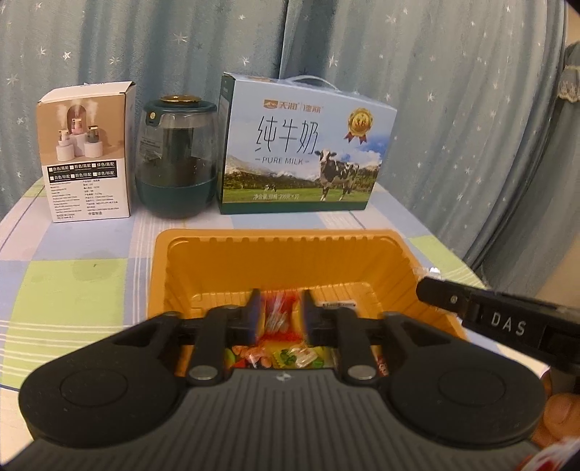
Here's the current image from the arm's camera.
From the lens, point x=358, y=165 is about 0.44 meters away.
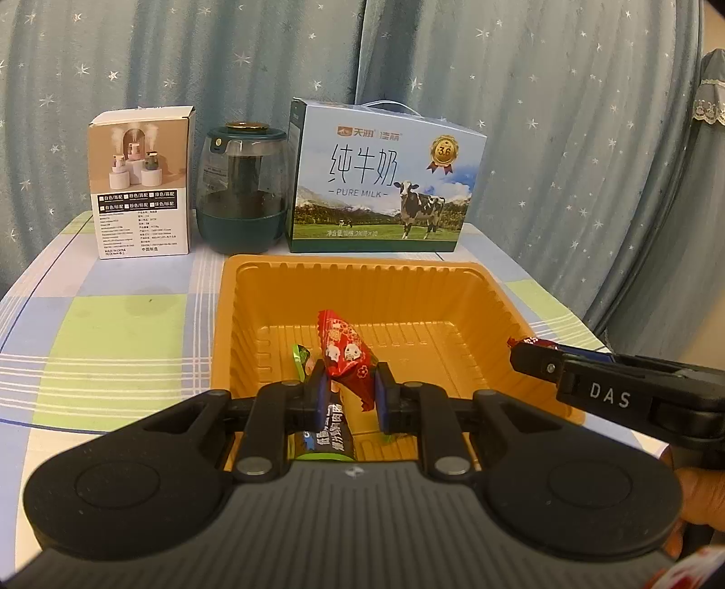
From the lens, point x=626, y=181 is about 0.80 meters away.
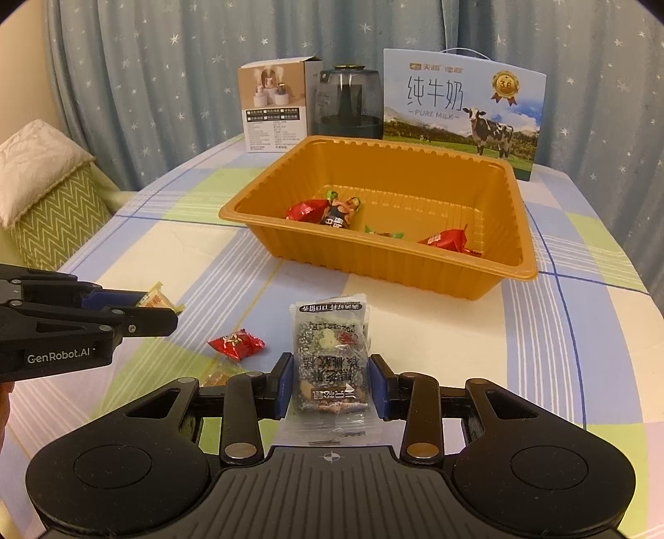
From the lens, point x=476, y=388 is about 0.08 meters away.
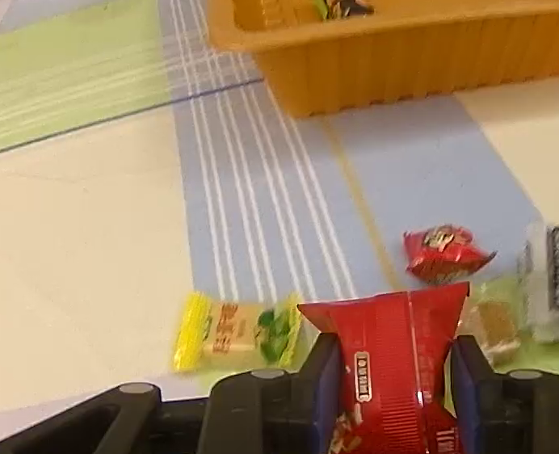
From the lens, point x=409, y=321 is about 0.14 meters away.
